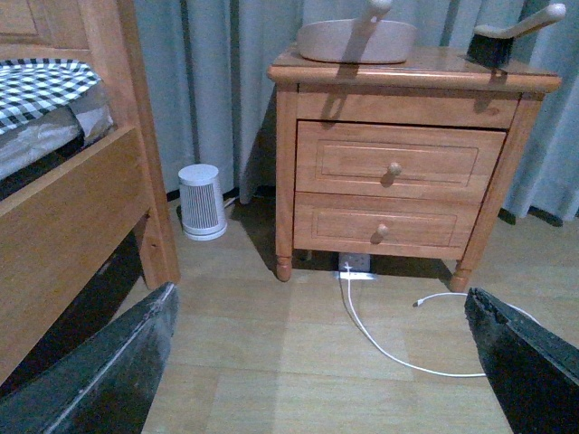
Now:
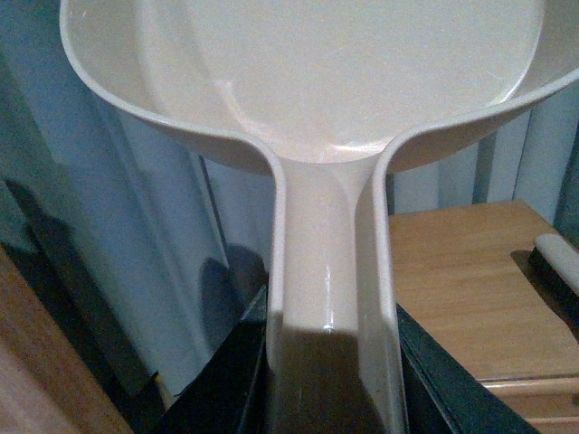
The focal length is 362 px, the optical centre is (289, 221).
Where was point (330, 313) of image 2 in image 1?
out of view
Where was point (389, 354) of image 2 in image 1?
moved
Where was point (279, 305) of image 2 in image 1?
moved
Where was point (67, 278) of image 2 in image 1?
hidden
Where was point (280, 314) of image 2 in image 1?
moved
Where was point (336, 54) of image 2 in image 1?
out of view
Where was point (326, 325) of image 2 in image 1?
out of view
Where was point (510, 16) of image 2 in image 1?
out of view
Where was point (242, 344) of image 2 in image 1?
on the gripper
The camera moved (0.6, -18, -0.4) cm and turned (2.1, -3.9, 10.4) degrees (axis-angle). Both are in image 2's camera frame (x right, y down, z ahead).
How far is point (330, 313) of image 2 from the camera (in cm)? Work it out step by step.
Same point in image 1: out of view, so can't triangulate
Depth by eye ≈ 8.9 cm
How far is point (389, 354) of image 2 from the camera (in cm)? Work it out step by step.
Same point in image 1: it moved, so can't triangulate
Depth by eye ≈ 7.4 cm
